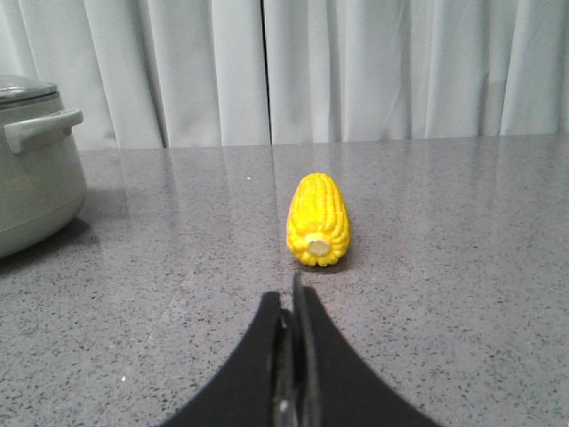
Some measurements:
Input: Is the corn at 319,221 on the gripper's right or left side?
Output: right
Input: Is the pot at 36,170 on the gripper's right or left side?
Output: left
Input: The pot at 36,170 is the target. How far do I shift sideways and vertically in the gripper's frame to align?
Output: 8.7 inches to the left and 1.5 inches down
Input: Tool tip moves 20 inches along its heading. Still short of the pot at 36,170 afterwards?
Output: no
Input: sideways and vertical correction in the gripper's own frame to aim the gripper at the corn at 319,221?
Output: 1.0 inches to the right and 2.4 inches down
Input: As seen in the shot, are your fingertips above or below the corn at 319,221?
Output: below
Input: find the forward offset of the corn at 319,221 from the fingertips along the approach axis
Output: 8.4 inches
